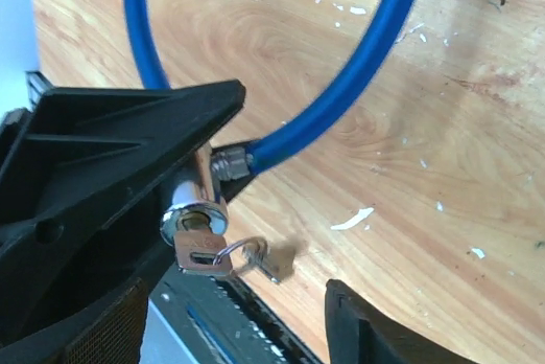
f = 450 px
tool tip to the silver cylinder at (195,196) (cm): 3.4
